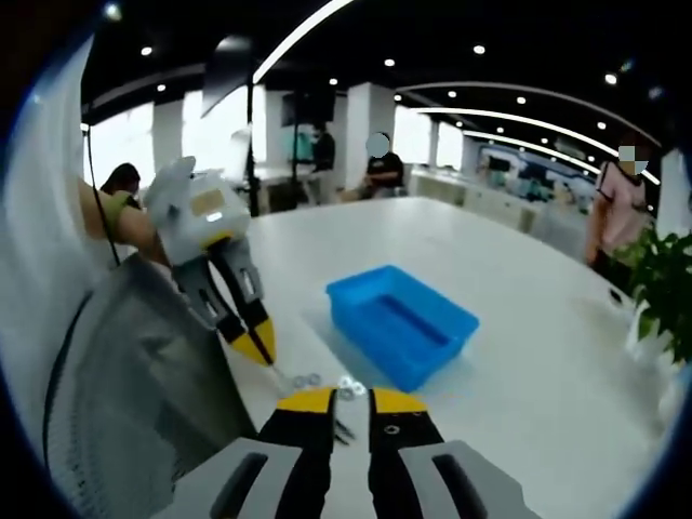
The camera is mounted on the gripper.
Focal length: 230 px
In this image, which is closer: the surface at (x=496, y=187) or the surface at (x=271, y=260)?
The surface at (x=271, y=260).
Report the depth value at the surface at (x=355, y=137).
3.4 meters.
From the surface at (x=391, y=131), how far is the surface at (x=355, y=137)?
0.7 meters.
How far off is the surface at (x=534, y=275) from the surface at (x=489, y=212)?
2.2 meters.
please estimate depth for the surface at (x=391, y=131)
3.5 meters.
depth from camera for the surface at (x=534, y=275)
0.5 meters.
